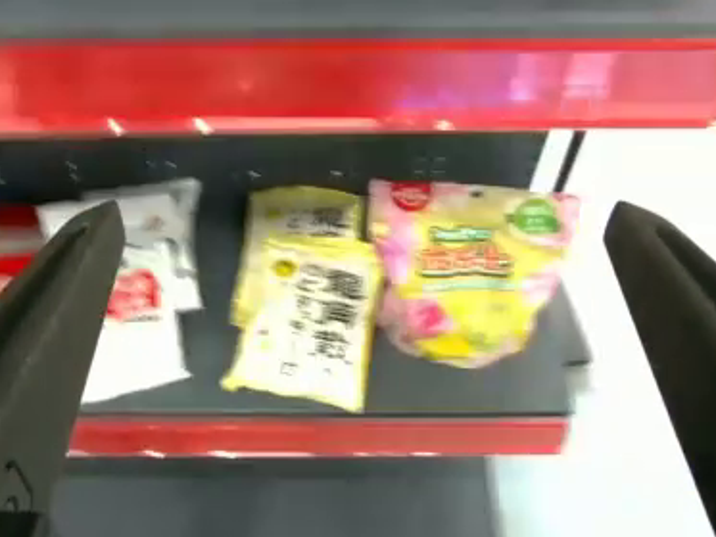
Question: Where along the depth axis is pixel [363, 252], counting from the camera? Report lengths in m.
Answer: 0.707 meters

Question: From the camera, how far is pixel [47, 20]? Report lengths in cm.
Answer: 26.7 centimeters

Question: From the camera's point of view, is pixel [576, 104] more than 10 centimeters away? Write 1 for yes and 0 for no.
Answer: 1

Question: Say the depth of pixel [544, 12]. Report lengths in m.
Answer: 0.281 meters

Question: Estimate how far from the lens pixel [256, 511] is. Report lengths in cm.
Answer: 94.9 centimeters

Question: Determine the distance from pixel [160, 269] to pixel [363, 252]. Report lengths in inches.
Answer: 8.7 inches

